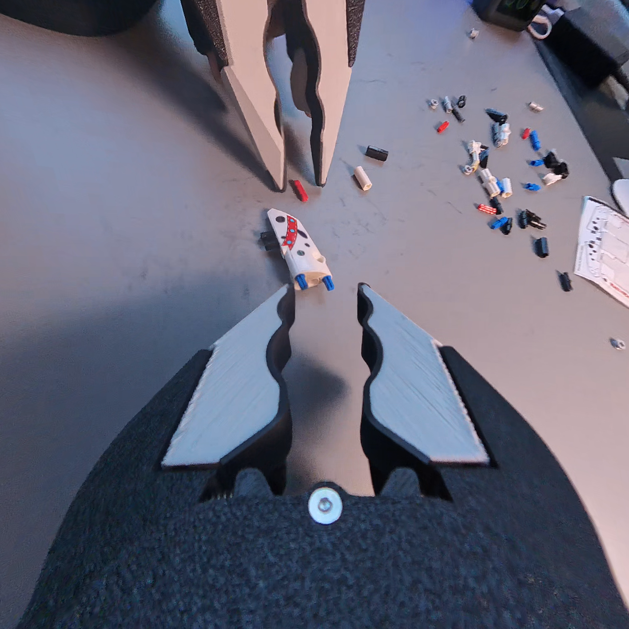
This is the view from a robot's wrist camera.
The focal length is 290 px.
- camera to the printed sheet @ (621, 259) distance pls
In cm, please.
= 25.3
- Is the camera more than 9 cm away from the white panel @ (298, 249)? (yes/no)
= yes
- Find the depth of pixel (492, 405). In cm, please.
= 7.3
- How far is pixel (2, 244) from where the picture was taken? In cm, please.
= 14.7
